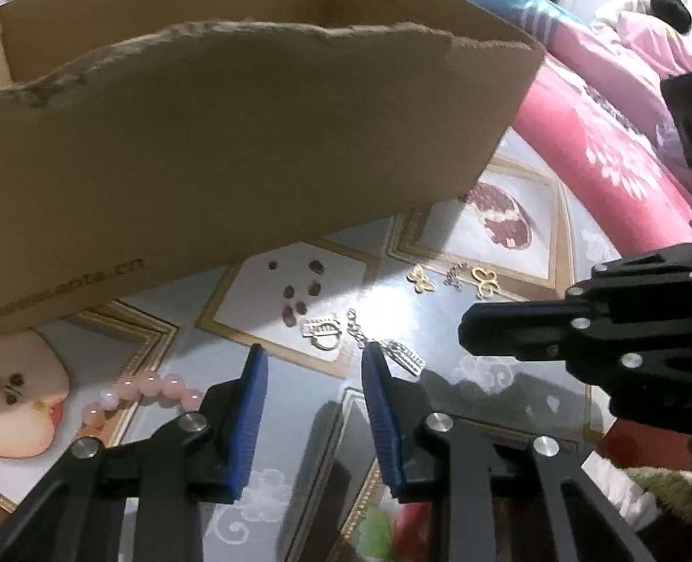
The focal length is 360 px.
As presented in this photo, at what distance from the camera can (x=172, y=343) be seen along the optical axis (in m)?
0.13

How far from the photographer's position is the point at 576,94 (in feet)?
1.18

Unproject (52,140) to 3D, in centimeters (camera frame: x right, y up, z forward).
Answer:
(-7.4, 3.6, 6.4)

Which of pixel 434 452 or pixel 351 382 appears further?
pixel 351 382

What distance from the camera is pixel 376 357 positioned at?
11.4 centimetres

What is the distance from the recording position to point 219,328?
0.14 metres

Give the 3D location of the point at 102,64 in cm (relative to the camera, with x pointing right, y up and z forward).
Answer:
(-5.4, 5.0, 5.7)

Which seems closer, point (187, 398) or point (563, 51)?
point (187, 398)

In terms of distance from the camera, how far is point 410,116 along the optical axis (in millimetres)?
129

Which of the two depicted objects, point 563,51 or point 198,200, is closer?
point 198,200

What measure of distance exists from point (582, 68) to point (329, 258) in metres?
0.63

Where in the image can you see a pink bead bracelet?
(146, 389)

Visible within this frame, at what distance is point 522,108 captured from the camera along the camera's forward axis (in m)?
0.29

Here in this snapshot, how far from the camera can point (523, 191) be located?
0.770ft

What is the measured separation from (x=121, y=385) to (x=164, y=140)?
0.289ft

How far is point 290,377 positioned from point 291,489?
0.144 feet

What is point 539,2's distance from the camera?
45.6cm

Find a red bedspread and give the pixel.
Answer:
(619, 149)

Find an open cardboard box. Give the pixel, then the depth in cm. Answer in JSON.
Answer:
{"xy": [204, 155], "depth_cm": 9.9}
